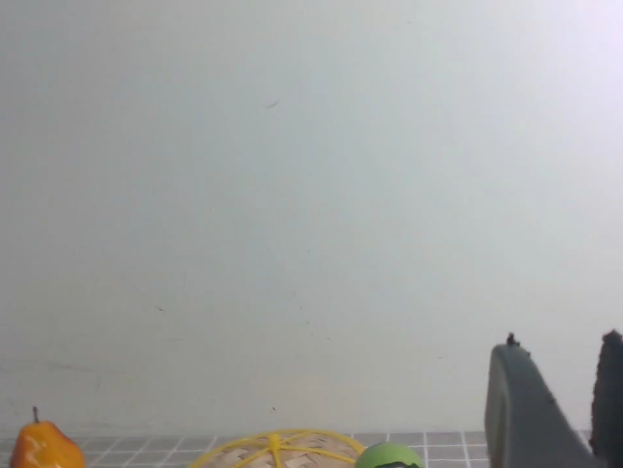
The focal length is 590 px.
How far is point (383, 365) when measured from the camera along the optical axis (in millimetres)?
771

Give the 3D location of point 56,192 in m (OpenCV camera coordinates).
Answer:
(-0.341, -0.056, 0.806)

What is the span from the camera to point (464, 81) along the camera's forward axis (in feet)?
2.26

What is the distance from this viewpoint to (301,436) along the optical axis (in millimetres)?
691

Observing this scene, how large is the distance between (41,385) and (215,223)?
359 mm

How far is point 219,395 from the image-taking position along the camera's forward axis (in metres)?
0.82

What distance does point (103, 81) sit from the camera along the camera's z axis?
0.77 meters

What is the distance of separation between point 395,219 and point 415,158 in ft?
0.26

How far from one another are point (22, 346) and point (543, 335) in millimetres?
712

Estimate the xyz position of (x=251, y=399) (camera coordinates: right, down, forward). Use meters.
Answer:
(-0.082, 0.228, 0.810)

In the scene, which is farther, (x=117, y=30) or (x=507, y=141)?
(x=117, y=30)

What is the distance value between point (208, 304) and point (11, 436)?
370 mm

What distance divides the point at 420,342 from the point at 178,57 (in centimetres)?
47.4

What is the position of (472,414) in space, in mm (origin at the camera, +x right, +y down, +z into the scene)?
(209, 235, 759)

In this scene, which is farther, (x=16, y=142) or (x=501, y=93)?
(x=16, y=142)

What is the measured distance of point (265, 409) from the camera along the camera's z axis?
0.81 meters

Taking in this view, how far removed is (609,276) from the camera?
70.0 centimetres

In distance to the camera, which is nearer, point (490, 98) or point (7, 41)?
point (490, 98)

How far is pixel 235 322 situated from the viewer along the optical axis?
797 mm

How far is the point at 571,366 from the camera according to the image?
0.72m

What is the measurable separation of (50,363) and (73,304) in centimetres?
9.7
